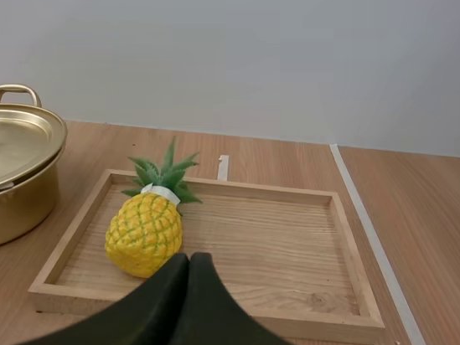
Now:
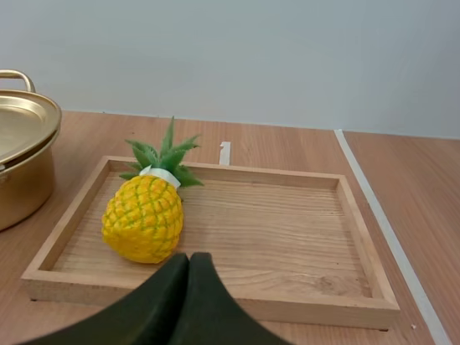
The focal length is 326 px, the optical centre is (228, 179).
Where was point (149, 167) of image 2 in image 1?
[151, 185]
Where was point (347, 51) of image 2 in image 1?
[343, 71]
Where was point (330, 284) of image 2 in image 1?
[320, 300]
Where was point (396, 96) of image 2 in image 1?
[390, 114]
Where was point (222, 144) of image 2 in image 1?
[221, 157]
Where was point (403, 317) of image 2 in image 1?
[388, 334]
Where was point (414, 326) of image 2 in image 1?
[398, 343]
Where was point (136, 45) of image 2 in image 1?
[140, 60]
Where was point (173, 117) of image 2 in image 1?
[174, 131]
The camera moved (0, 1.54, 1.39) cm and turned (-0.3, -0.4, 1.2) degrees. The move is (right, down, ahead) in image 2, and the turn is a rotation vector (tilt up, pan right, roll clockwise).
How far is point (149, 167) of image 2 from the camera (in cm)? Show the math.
Same point in image 1: (151, 185)
Lens distortion: small
With the camera's turn undone = (151, 185) rotated by (0.3, 0.4, -1.2) degrees = (154, 185)
Parallax in y = 185 - 167 = 18 px
Pixels from centre = 185 - 179 = 6 px
Depth = (focal length × move down - pixels from centre × move ahead) / parallax = (326 × 1.54 - 6 × 1.39) / 18 = (502.04 - 8.34) / 18 = 493.7 / 18 = 27.4 cm
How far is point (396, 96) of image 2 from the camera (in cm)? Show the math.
Same point in image 1: (390, 114)
Lens distortion: small
With the camera's turn undone = (390, 114) rotated by (0.3, 0.4, -1.2) degrees = (392, 109)
Parallax in y = 109 - 96 = 13 px
Pixels from centre = 109 - 179 = -70 px
Depth = (focal length × move down - pixels from centre × move ahead) / parallax = (326 × 1.54 - (-70) × 1.39) / 13 = (502.04 - (-97.3)) / 13 = 599.34 / 13 = 46.1 cm
